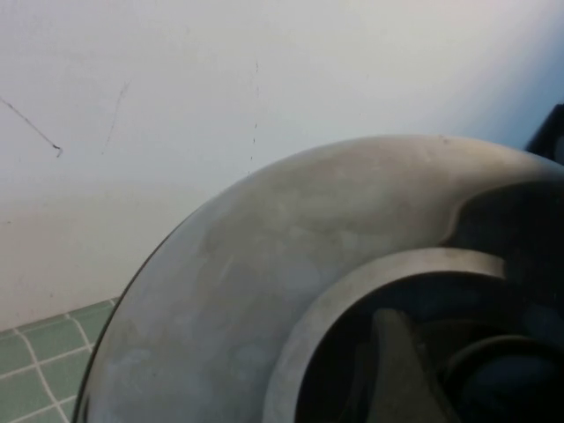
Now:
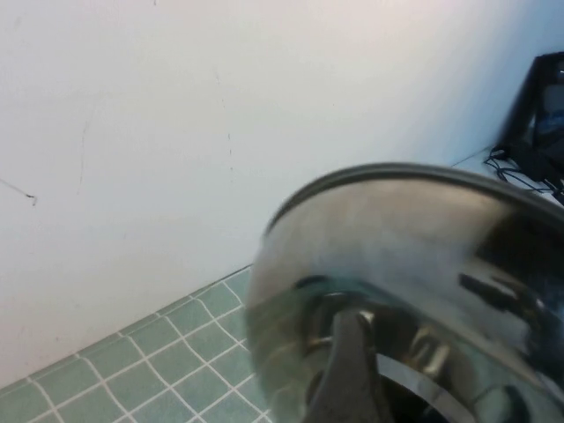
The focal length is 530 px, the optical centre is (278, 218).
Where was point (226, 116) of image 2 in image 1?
[257, 104]
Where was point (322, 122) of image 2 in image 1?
[346, 129]
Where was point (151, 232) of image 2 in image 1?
[163, 205]
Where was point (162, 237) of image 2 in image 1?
[172, 213]
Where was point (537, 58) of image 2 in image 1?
[557, 105]
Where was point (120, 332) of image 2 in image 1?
[112, 300]
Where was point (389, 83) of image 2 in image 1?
[417, 102]
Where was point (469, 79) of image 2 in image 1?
[491, 114]
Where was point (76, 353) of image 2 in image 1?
[66, 313]
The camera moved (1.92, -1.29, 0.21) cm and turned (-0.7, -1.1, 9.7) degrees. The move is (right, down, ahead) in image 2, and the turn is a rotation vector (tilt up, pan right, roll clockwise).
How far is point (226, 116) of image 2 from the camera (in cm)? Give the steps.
Match in image 1: (257, 104)
Lens distortion: small
With the camera's turn undone = (257, 104) rotated by (0.7, 1.1, -9.7) degrees = (248, 102)
Disparity in x = 248 − 226 = 22 px
Pixels from centre = 248 − 278 = -30 px
Depth = (focal length × move right − pixels from centre × move ahead) / disparity = (530 × 1.92 − (-30) × 0.21) / 22 = (1017.6 − (-6.3)) / 22 = 1023.9 / 22 = 46.5 cm
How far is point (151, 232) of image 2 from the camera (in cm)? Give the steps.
Match in image 1: (163, 205)
Lens distortion: small
With the camera's turn undone = (163, 205) rotated by (0.7, 1.1, -9.7) degrees = (172, 217)
Disparity in x = 172 − 151 = 21 px
Pixels from centre = 172 − 278 = -106 px
Depth = (focal length × move right − pixels from centre × move ahead) / disparity = (530 × 1.92 − (-106) × 0.21) / 21 = (1017.6 − (-22.26)) / 21 = 1039.86 / 21 = 49.5 cm
